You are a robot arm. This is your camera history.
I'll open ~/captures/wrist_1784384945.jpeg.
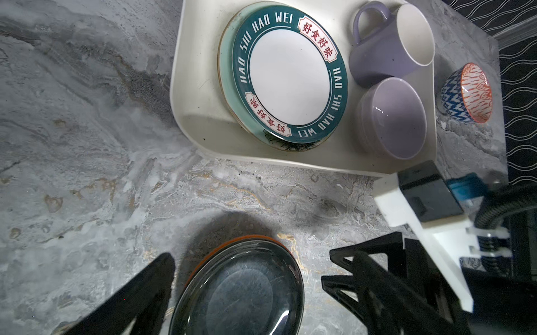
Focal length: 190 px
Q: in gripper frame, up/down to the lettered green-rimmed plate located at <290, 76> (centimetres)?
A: 6.5 up
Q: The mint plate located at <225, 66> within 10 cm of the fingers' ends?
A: no
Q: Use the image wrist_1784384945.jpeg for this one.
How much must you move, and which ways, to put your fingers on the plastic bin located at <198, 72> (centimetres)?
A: 8.1 to the left / 7.2 up / 19.7 forward
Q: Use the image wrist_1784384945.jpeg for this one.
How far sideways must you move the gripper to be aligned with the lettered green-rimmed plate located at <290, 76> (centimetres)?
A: 4.1 to the right
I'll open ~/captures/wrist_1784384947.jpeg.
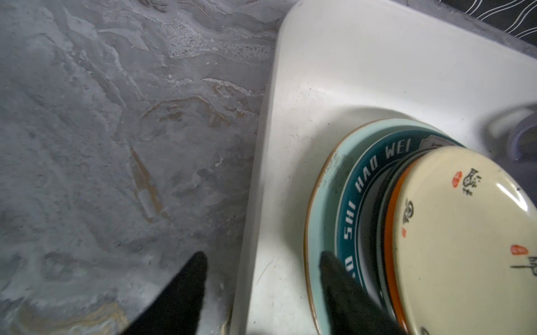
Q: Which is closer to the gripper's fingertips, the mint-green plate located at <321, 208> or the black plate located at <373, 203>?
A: mint-green plate
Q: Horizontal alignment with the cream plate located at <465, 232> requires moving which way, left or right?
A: right
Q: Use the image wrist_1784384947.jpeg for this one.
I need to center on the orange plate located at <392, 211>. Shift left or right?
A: right
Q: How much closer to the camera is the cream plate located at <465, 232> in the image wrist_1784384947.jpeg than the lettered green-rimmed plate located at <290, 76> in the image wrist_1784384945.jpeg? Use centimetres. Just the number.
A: 12.2
